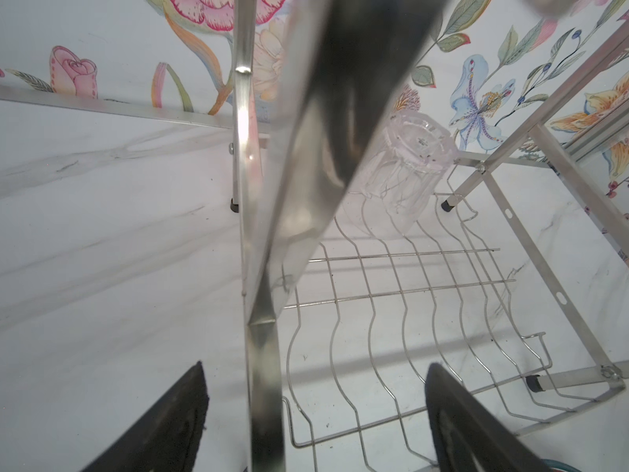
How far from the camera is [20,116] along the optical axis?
0.932ft

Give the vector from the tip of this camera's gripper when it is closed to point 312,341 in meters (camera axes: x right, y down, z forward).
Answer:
(-0.002, 0.044, 0.159)

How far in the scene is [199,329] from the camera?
0.234m

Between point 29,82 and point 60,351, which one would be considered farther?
point 29,82

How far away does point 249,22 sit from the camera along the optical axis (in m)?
0.157

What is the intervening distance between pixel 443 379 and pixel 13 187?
0.368 m

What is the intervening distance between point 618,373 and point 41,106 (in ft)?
2.037

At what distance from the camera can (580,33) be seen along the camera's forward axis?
1.300ft

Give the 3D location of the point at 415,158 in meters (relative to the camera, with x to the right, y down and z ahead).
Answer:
(0.083, -0.059, 0.216)

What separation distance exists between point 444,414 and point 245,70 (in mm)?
201

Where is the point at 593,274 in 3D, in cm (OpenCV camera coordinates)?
(45.7, 5.9, 43.2)

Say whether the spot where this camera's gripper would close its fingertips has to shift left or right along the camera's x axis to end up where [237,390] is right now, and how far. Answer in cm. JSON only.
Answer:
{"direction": "left", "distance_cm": 6.3}

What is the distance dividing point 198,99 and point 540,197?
0.626m

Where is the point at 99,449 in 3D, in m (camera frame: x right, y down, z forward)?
(-0.145, 0.134, 0.183)

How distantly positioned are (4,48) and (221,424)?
0.435m

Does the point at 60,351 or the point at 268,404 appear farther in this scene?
the point at 60,351

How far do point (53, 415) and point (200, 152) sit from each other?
0.258m

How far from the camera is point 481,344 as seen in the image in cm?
30.5

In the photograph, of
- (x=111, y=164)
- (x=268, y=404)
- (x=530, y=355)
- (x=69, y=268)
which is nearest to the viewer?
(x=268, y=404)

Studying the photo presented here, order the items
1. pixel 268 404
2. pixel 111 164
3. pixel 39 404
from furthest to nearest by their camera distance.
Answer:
pixel 111 164 → pixel 39 404 → pixel 268 404

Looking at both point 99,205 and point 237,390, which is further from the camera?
point 99,205

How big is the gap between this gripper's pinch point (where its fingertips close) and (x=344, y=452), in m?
0.172

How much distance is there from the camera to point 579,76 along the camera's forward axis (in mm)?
246

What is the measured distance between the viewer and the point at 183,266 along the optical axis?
10.08 inches

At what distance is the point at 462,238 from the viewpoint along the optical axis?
382 mm

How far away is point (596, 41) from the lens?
1.346 feet

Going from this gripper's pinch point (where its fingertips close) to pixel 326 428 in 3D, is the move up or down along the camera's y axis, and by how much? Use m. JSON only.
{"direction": "down", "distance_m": 0.101}
